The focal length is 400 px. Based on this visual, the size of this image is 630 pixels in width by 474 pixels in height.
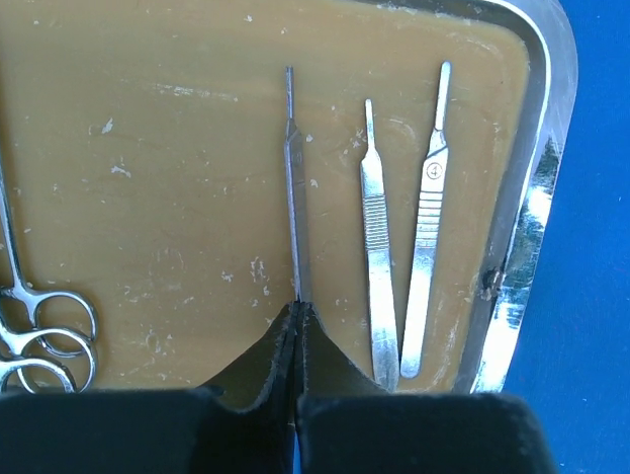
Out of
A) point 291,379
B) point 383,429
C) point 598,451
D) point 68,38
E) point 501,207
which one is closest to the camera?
point 383,429

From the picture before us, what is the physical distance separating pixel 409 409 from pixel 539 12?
148 mm

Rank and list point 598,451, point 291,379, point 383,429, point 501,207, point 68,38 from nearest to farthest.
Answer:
point 383,429, point 291,379, point 68,38, point 501,207, point 598,451

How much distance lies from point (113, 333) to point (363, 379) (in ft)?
0.377

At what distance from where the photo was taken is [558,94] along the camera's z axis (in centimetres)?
13.9

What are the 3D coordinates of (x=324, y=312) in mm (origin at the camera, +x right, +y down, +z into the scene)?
(4, 30, 156)

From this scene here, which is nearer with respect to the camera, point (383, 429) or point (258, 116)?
point (383, 429)

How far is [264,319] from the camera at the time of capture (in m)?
0.155

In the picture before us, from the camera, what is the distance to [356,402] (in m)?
0.033

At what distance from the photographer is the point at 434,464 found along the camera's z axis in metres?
0.029

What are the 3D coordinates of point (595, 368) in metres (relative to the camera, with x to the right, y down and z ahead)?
(0.128, 0.060, 0.175)

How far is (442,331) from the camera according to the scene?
0.526ft

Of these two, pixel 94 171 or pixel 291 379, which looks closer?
pixel 291 379

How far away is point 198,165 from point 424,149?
81mm

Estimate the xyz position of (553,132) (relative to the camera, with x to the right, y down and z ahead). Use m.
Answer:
(0.088, -0.038, 0.142)

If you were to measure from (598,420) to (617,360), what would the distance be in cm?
3.2

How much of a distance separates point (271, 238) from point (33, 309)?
93mm

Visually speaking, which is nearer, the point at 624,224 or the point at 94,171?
the point at 94,171

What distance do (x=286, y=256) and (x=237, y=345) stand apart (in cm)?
4.1

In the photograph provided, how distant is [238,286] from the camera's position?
0.494 ft

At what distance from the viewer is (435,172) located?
0.143 metres

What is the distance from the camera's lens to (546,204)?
0.490ft

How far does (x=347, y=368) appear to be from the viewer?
8.4 cm
